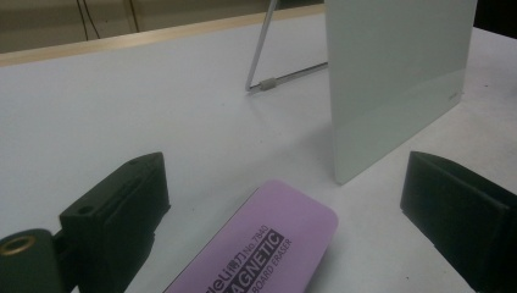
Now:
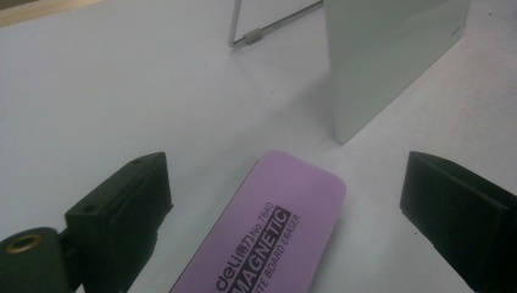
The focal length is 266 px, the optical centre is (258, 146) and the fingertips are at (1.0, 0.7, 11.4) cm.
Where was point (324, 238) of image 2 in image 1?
[314, 264]
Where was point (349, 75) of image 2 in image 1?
[348, 121]
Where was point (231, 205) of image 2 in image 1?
[228, 224]
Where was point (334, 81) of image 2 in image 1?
[334, 125]
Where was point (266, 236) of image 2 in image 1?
[257, 256]
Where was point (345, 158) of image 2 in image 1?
[342, 198]
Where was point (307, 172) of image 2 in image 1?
[303, 202]
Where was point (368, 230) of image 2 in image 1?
[360, 268]
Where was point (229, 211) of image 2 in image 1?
[226, 229]
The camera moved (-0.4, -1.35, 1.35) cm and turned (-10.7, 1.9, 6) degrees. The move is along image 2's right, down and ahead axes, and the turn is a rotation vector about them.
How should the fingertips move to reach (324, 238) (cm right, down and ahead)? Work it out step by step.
Match in image 1: (314, 264)
Lens distortion: small
Corrected for the turn = (314, 264) rotated by (10.7, -1.9, -6) degrees = (311, 203)
Shift in y = 203 - 238 = -35 px
Pixels from centre = 203 - 146 = 57 px
Depth = (focal length * move down - pixels from centre * move ahead) / shift = (266 * (-1.35) - 57 * 1.35) / (-35) = (-359.1 - 76.95) / (-35) = -436.05 / (-35) = 12.5 cm
Right of the camera = (x - centre x) * depth / focal length = (324 - 258) * 12.5 / 266 = 3.1 cm
Down from the camera = (y - centre y) * depth / focal length = (238 - 146) * 12.5 / 266 = 4.3 cm
Offset = (right, down, depth) - fingertips = (3.1, 4.3, 12.5) - (1.0, 0.7, 11.4) = (2.1, 3.6, 1.1) cm
If I closed now, would that point be between the fingertips? no
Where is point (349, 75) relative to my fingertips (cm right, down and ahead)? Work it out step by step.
Match in image 1: (348, 121)
Lens distortion: small
Corrected for the turn = (348, 121) rotated by (10.7, -1.9, -6) degrees = (336, 61)
Shift in y = 61 - 75 = -14 px
Pixels from centre = 61 - 146 = -85 px
Depth = (focal length * move down - pixels from centre * move ahead) / shift = (266 * (-1.35) - (-85) * 1.35) / (-14) = (-359.1 - (-114.75)) / (-14) = -244.35 / (-14) = 17.5 cm
Right of the camera = (x - centre x) * depth / focal length = (349 - 258) * 17.5 / 266 = 6.0 cm
Down from the camera = (y - centre y) * depth / focal length = (75 - 146) * 17.5 / 266 = -4.7 cm
Offset = (right, down, depth) - fingertips = (6.0, -4.7, 17.5) - (1.0, 0.7, 11.4) = (5.0, -5.4, 6.1) cm
If I closed now, would that point be between the fingertips? no
